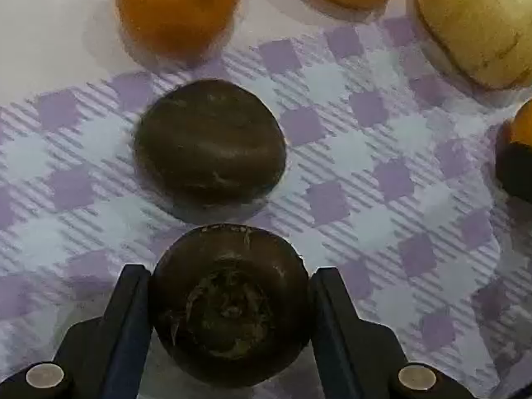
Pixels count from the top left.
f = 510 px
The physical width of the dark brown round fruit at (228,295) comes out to 35 millimeters.
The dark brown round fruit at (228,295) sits 106 millimeters from the camera.
